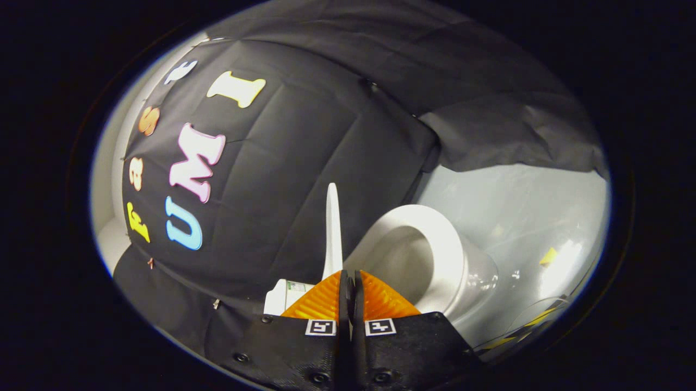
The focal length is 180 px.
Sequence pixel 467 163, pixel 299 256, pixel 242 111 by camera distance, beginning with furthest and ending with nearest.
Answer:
pixel 299 256, pixel 467 163, pixel 242 111

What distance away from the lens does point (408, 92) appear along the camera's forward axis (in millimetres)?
554

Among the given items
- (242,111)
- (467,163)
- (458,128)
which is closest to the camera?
(242,111)

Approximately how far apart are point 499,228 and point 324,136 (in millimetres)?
725

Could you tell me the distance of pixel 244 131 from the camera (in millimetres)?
540

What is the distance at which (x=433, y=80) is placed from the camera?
419 mm

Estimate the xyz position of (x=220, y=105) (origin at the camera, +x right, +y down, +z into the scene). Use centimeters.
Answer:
(-54.4, -45.7, 46.0)

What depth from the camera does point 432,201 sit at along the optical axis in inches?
30.43

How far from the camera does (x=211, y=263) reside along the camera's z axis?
2.351 feet

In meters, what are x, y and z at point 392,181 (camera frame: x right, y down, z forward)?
(0.173, -0.107, 0.767)

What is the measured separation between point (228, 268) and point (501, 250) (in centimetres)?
124.5

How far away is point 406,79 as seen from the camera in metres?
0.481

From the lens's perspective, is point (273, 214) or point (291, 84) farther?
point (273, 214)

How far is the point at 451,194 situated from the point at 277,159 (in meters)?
0.732

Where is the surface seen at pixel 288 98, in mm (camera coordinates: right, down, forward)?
(-246, -453, 530)

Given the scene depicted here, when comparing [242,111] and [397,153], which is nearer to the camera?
[242,111]

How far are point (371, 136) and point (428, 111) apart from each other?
0.291 m

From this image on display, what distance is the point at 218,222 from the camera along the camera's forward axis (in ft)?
2.147

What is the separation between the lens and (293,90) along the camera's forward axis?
51.9 centimetres

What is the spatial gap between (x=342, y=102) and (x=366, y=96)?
10.8cm

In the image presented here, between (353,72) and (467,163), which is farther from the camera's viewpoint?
(467,163)

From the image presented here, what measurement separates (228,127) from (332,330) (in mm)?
778

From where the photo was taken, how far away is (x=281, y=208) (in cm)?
69.5
